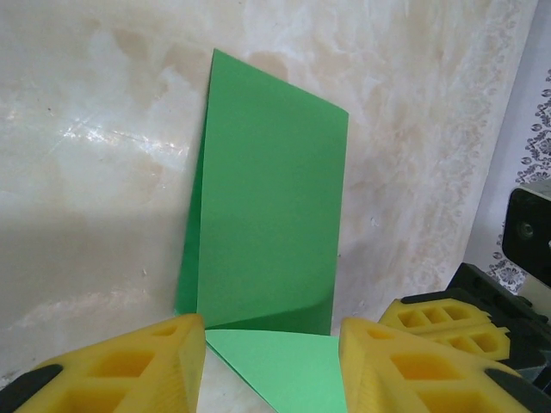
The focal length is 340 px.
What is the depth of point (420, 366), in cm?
7.2
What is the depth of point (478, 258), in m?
0.644
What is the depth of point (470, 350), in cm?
14.5
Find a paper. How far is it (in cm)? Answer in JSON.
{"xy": [267, 224], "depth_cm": 15.3}
